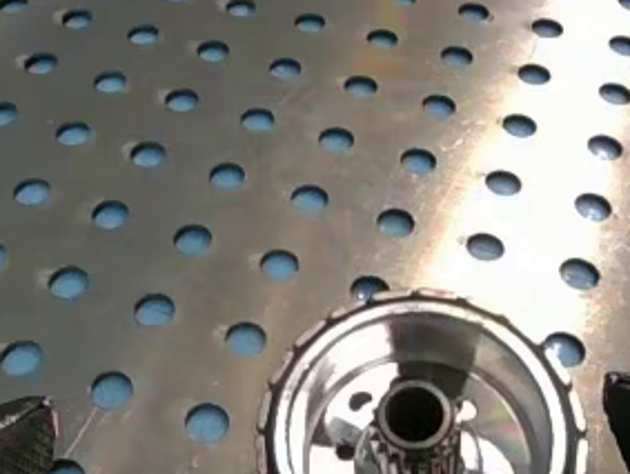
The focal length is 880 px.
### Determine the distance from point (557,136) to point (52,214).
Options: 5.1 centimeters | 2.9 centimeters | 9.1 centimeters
9.1 centimeters

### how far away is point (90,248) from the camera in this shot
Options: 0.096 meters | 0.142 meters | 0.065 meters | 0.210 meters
0.142 meters

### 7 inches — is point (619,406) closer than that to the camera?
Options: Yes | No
Yes

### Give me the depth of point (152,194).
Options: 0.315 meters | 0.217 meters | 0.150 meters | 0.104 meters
0.150 meters

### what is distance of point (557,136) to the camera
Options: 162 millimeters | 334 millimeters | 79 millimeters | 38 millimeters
162 millimeters

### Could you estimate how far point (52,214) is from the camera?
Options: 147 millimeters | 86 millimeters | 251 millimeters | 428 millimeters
147 millimeters

